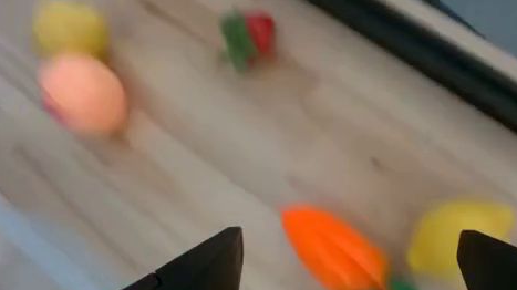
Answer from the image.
Prompt: If someone at the camera is told to take the rightmost of the two, which do they pick, the toy carrot at pixel (338,256) or the small red-and-green fruit at pixel (249,37)? Answer in JSON.
Response: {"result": "the toy carrot"}

Prompt: If a cover slid in from the right edge of the image, would the small red-and-green fruit at pixel (249,37) be hidden after or before the toy carrot at pixel (338,256)? Answer in JSON.
Response: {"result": "after"}

